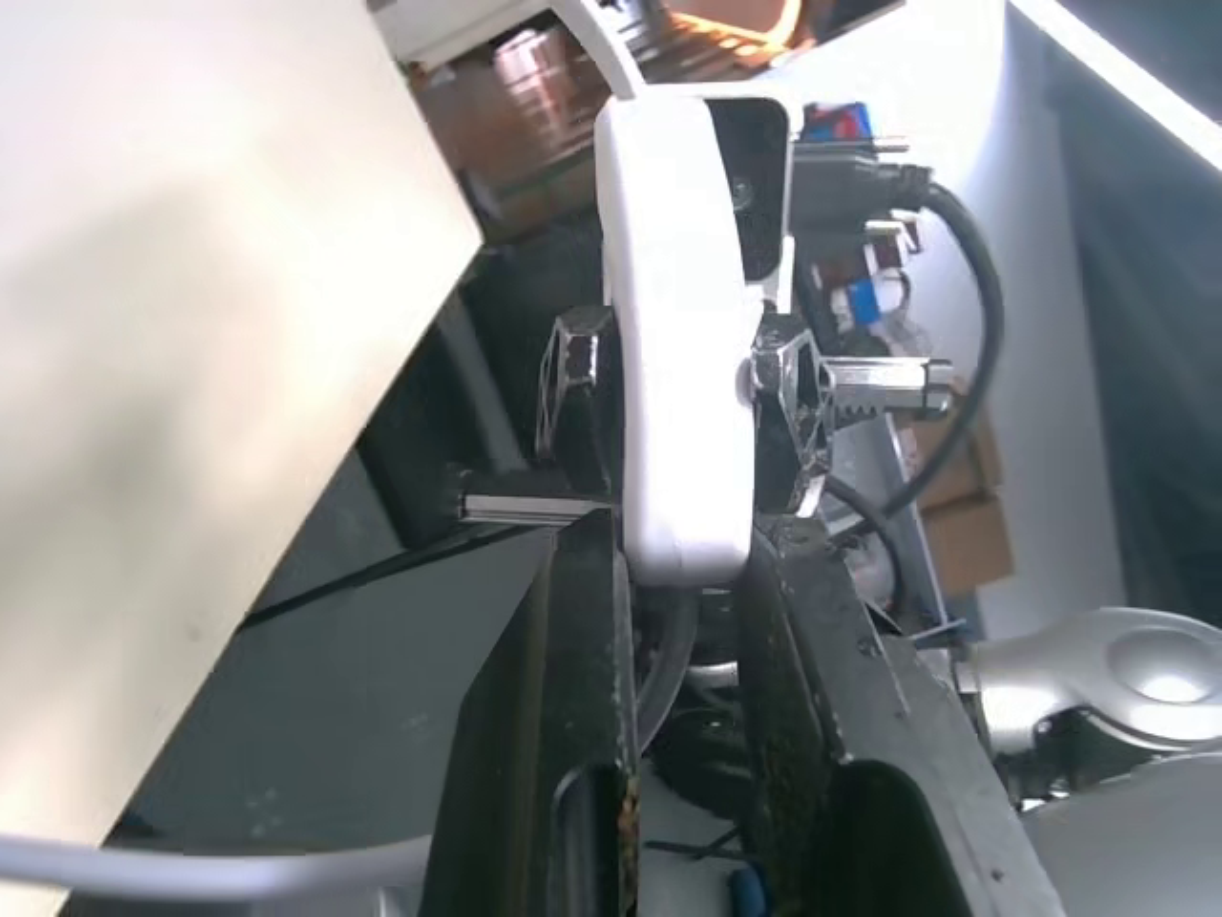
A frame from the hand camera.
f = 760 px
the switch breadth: 0.016 meters
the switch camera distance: 0.084 meters
